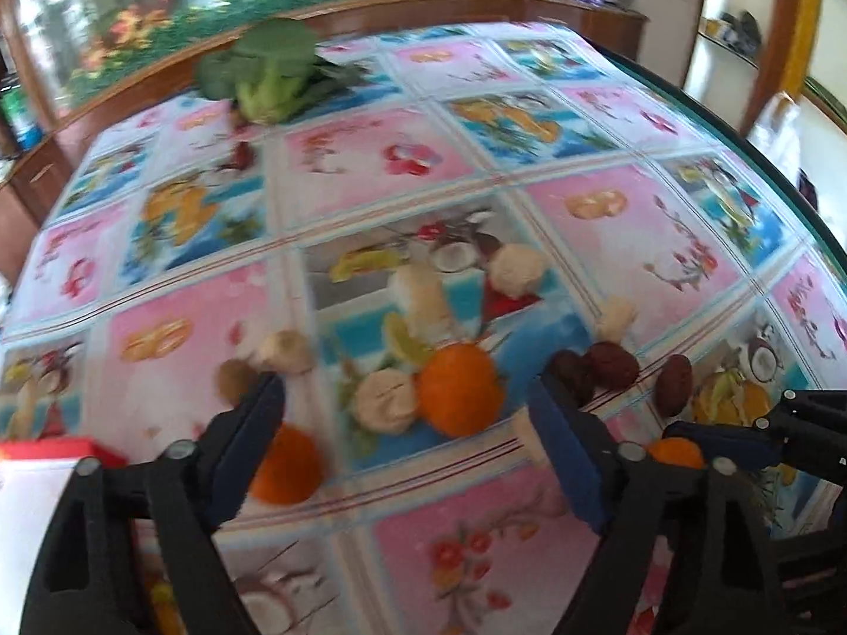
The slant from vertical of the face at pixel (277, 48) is 37°.
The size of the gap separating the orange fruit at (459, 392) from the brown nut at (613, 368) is 4.5 centimeters.
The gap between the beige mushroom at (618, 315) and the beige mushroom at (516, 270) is 3.3 centimeters.
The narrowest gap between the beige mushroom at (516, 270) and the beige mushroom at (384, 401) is 6.6 centimeters.
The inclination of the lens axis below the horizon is 59°.
